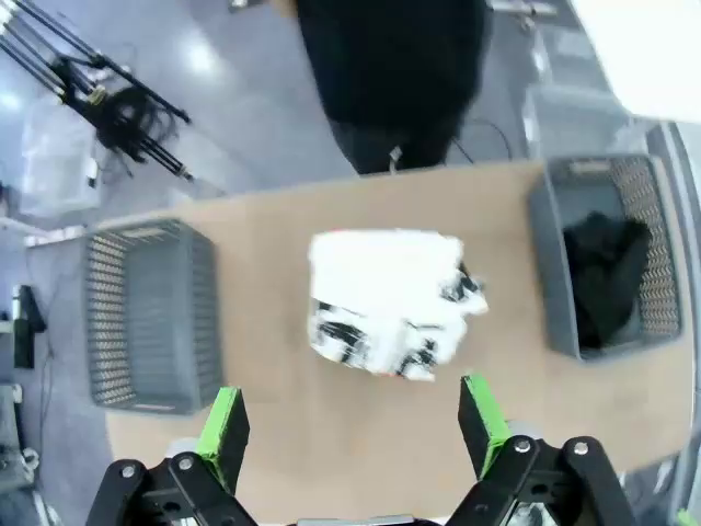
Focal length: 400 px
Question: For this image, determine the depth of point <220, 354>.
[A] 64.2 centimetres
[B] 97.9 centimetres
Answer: A

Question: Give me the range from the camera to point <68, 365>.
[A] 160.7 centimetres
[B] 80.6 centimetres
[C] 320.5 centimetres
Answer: A

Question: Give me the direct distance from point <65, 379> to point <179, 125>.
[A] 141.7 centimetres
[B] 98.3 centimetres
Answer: A

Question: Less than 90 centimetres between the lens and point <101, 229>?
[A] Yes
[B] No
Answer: A

